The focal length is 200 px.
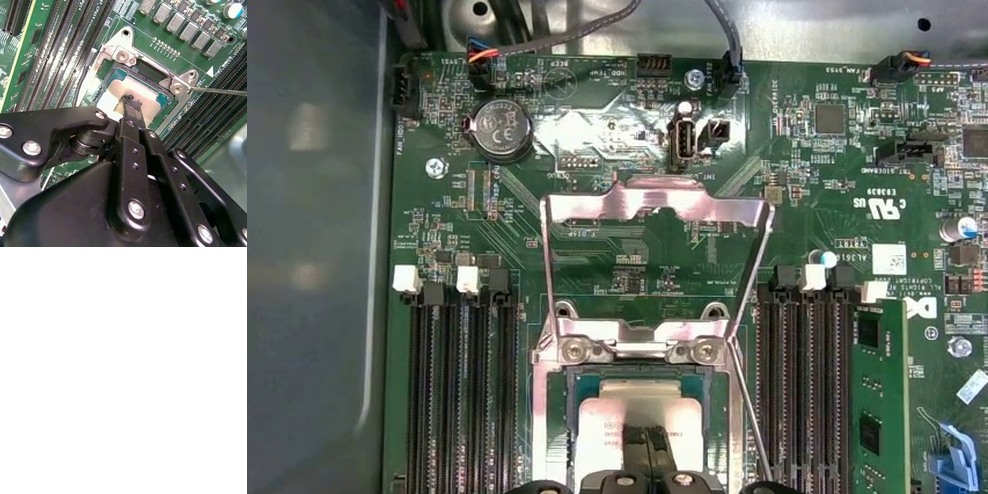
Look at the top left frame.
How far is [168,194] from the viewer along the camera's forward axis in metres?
0.084

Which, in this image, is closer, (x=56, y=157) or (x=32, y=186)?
(x=32, y=186)

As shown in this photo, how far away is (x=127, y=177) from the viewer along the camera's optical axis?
7.4cm

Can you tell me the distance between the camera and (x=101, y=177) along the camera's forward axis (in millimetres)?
77

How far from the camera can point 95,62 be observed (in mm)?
143

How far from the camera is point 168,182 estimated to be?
0.087 m

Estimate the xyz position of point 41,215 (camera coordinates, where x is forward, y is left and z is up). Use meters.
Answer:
(0.052, 0.022, -0.024)

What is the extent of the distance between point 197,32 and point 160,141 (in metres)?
0.073

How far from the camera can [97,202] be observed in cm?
6.6

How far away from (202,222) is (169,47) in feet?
0.359

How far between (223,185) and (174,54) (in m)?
0.108

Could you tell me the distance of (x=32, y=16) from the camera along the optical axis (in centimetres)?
10.3

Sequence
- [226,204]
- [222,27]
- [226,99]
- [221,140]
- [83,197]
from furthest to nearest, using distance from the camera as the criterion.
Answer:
[221,140] > [226,99] > [222,27] > [226,204] > [83,197]

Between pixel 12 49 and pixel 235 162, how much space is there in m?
0.190

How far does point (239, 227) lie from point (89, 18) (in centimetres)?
13.7

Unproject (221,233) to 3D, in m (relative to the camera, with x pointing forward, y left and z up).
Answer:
(0.090, -0.042, -0.048)

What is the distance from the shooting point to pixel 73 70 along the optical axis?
0.145 m

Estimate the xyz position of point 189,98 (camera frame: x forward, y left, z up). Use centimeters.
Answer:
(15.8, -5.0, 1.9)

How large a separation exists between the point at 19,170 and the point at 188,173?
0.278ft

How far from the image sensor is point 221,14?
0.427 ft

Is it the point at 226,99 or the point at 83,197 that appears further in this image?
the point at 226,99

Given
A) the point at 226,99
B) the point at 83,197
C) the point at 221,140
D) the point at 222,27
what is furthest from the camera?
the point at 221,140

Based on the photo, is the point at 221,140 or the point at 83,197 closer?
the point at 83,197
